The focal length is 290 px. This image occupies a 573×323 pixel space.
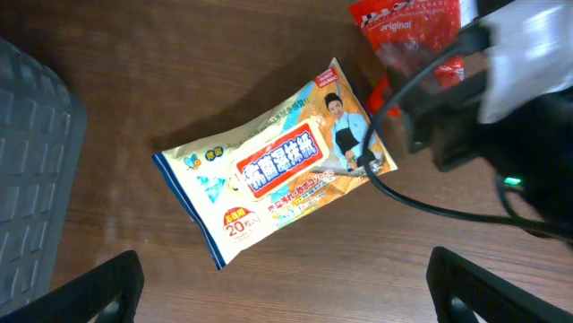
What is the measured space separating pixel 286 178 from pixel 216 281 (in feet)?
0.465

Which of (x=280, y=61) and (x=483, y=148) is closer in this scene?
(x=483, y=148)

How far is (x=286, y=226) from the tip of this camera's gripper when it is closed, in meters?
0.237

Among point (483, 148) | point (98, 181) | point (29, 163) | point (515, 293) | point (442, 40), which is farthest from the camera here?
point (98, 181)

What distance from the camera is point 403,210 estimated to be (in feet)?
1.102

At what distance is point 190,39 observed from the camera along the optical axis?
335 millimetres

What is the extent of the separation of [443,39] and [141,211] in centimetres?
35.5

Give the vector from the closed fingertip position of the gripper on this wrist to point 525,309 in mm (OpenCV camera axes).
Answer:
(49, -4, -37)

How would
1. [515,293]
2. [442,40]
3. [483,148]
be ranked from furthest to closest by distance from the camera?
[442,40] → [483,148] → [515,293]

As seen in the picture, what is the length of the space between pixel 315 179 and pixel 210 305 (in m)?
0.182

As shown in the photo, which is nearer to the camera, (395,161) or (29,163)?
(29,163)

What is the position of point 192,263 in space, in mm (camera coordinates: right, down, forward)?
(-105, 112, 322)

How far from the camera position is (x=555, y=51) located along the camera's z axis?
0.494ft

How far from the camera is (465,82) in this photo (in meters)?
0.197

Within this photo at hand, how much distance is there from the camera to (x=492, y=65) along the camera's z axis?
16.2cm

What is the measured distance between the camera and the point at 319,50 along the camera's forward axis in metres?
0.341

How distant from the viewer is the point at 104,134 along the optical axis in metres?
0.325

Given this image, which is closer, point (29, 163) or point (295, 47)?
point (29, 163)

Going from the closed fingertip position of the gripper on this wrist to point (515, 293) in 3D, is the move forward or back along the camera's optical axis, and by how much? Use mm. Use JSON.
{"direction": "back", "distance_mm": 32}

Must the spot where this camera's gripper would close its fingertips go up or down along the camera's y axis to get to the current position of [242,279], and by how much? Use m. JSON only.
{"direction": "down", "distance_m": 0.097}

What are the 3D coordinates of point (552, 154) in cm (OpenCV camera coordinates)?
(15.1, -0.4, 16.4)

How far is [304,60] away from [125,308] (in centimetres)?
30.9

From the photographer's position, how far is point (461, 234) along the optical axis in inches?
13.29

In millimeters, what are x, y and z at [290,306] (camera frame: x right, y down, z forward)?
(4, 161, 325)

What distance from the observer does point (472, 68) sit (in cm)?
34.7

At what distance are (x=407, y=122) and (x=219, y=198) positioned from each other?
18.9 centimetres

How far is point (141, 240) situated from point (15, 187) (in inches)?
5.00
